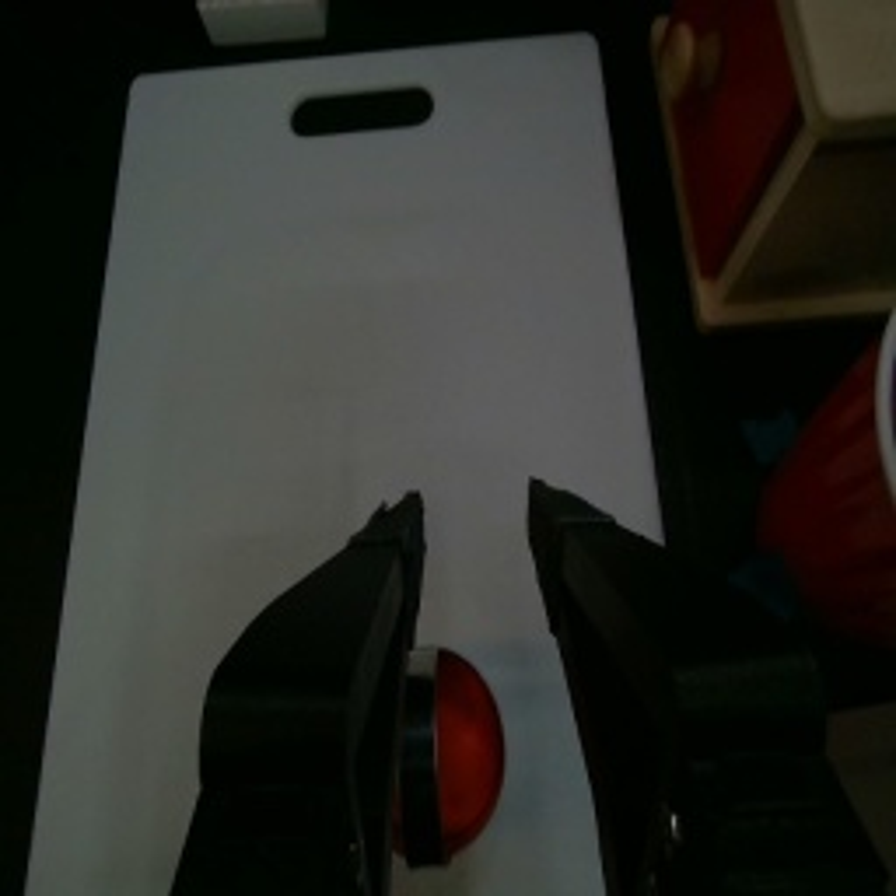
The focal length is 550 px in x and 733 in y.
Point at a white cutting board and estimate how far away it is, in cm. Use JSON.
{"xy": [299, 337], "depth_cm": 26.6}
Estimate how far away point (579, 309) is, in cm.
26.3
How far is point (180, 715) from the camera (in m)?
0.23
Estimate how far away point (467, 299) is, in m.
0.27
